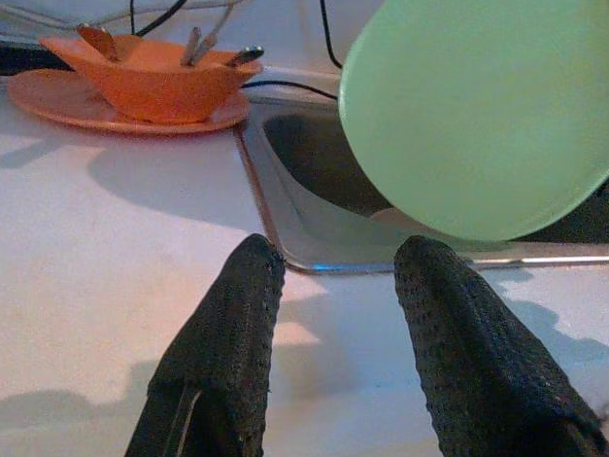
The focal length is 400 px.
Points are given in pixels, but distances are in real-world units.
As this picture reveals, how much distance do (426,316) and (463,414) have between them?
0.78 inches

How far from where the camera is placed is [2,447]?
11.5 centimetres

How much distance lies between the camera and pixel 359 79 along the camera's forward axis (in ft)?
0.882

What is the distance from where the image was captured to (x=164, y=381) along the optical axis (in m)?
0.061

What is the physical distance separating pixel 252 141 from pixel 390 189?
0.535 ft

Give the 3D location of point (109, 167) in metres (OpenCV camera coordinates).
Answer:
(-0.135, -0.042, 0.272)

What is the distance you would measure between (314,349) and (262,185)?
5.93 inches

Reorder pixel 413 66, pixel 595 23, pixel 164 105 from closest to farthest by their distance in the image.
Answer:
pixel 595 23 < pixel 413 66 < pixel 164 105

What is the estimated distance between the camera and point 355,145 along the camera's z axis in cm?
26.5

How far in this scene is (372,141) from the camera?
0.870 feet

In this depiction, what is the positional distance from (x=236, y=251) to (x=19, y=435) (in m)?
0.091

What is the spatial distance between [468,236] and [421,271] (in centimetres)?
16.7

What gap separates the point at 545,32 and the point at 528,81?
27mm

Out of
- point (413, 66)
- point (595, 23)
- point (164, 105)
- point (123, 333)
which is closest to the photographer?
point (123, 333)

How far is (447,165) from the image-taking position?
25.2 centimetres

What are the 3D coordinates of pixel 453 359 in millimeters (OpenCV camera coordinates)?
(25, 22, 66)

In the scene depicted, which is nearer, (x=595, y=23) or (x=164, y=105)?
(x=595, y=23)

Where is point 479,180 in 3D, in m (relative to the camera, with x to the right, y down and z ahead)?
(0.109, -0.030, 0.243)

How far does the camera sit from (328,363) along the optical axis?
0.503 ft

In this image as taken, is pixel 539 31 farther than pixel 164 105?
No

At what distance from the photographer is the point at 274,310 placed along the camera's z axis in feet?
0.282

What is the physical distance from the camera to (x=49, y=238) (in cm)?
19.1
